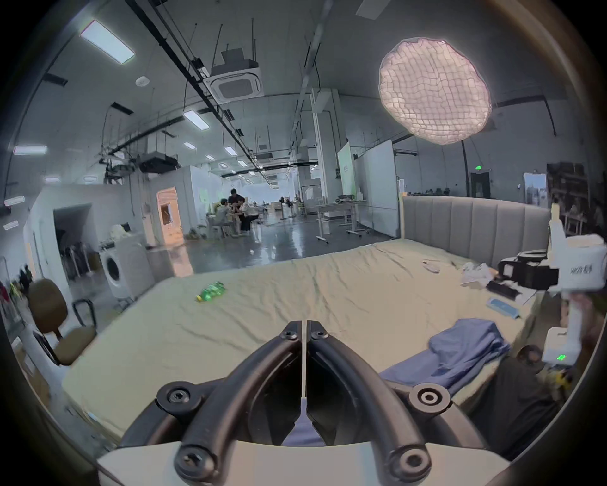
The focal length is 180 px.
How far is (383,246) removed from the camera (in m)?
1.254

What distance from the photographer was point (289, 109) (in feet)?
20.156

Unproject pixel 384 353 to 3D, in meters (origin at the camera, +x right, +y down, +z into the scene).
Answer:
(0.212, 0.290, 0.388)

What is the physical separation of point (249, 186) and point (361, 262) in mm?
7267

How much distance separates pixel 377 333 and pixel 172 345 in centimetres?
69.1

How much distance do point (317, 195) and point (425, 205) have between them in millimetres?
6628

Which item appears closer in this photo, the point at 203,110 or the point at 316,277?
the point at 316,277

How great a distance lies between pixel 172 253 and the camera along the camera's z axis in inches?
177.88

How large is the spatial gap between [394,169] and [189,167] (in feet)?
23.371

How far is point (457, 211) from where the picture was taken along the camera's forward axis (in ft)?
2.592

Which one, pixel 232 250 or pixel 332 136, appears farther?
pixel 332 136

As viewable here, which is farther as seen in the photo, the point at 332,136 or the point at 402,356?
the point at 332,136

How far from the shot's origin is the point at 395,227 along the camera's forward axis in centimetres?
298.0

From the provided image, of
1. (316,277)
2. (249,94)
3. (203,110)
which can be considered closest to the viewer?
(316,277)

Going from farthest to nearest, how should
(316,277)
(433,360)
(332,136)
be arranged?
(332,136), (316,277), (433,360)

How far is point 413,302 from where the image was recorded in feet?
1.863

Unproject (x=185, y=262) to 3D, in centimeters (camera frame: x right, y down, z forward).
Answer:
(-268.3, 43.0, 351.4)

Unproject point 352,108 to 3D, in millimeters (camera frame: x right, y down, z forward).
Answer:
(2055, -5695, 6011)

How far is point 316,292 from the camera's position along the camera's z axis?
0.767m

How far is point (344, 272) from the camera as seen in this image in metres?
0.929

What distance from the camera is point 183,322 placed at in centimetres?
59.7

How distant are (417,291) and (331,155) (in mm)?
6251

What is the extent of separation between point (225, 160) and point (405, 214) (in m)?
7.880
